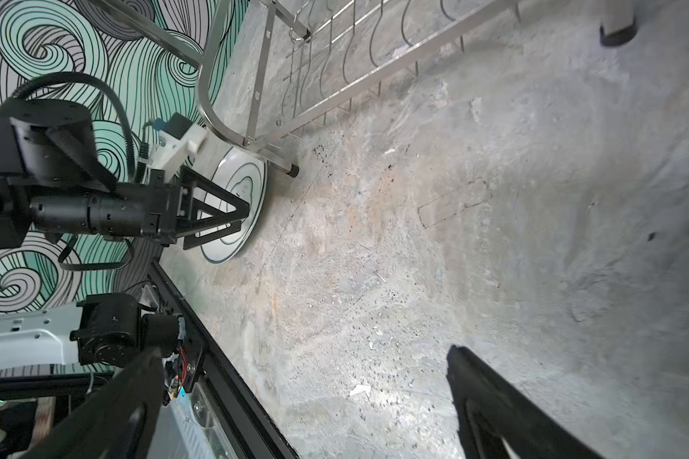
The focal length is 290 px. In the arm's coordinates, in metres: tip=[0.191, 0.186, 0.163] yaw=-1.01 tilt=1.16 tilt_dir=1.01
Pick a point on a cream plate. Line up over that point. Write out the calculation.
Cream plate: pixel (238, 175)
Spot straight below the gripper: (466, 364)
Offset right in the image ≈ -0.310 m
Offset up in the image ≈ 0.285 m
Image right, in the arm's axes = (cos(yaw), sin(yaw)) = (cos(-1.01), sin(-1.01)) = (0.532, -0.847)
Image up, in the arm's axes = (-sin(yaw), cos(yaw)) = (0.847, 0.532)
Move = offset right * image right + offset up * image up = -0.310 * (0.532, -0.847) + 0.285 * (0.847, 0.532) = (0.076, 0.414) m
New position = tip + move = (0.191, 0.186) + (0.076, 0.414) = (0.267, 0.600) m
Distance to move = sqrt(0.076^2 + 0.414^2) = 0.421 m
Already lined up (within 0.02 m)? 0.421 >= 0.02, so no
